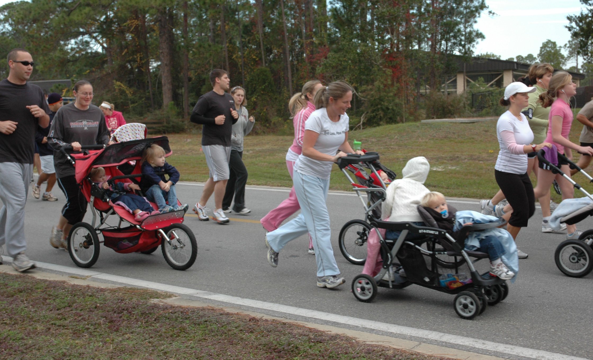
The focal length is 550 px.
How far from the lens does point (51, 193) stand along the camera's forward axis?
12.2 m

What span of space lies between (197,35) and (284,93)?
14732 mm

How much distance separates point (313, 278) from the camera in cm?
587

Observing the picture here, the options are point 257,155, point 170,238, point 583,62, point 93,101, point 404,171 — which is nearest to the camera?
point 404,171

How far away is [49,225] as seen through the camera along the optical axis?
884 centimetres

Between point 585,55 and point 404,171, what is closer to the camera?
point 404,171

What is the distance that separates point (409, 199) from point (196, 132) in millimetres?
31222

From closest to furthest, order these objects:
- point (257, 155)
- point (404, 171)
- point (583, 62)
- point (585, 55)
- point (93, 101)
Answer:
point (404, 171)
point (257, 155)
point (585, 55)
point (93, 101)
point (583, 62)

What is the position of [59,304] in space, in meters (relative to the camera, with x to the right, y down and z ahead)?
(-1.98, 1.04, 4.64)

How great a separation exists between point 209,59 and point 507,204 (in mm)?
36599

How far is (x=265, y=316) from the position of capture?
4.53m

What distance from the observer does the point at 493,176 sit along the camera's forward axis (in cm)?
1248

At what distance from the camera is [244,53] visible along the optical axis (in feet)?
143

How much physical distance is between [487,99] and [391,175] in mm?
32855

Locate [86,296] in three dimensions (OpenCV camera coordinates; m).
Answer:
(-1.84, 1.02, 4.88)

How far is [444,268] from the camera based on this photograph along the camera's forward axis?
4.67m

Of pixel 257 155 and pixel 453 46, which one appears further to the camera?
pixel 453 46

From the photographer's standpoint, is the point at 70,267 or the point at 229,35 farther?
the point at 229,35

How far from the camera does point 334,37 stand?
3716 cm

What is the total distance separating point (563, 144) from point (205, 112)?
4.91 m

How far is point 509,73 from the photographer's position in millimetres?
52594

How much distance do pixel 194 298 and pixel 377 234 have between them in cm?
178

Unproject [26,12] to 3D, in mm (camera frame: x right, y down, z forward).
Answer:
(-16115, -10002, 33062)
